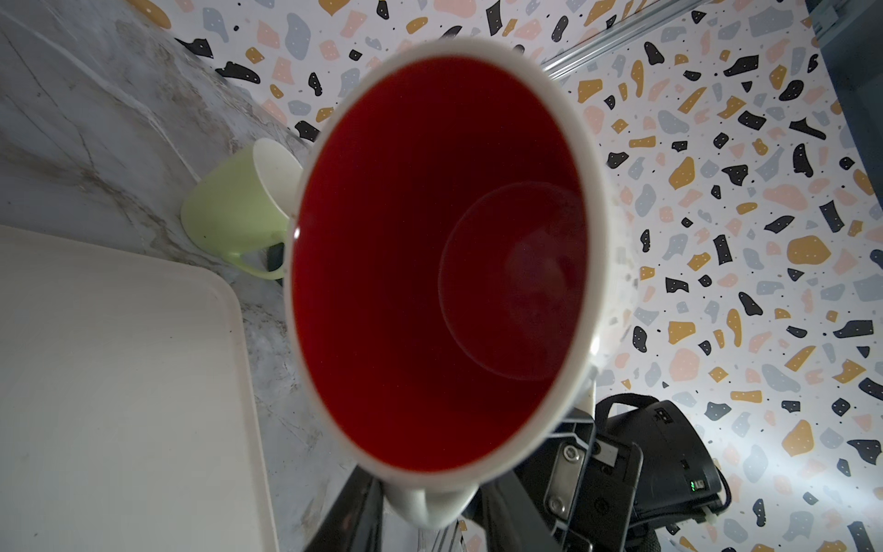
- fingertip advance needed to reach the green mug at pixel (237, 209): 20cm.
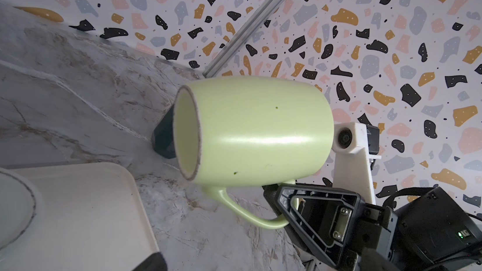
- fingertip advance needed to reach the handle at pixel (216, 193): 4cm.
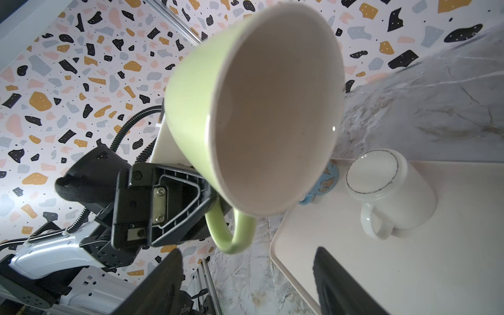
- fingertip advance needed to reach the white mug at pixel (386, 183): 13cm.
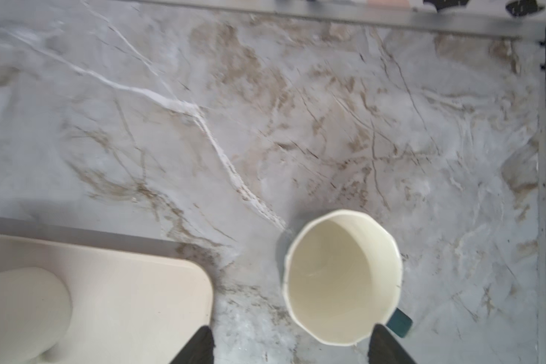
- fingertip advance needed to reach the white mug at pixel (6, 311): 8cm.
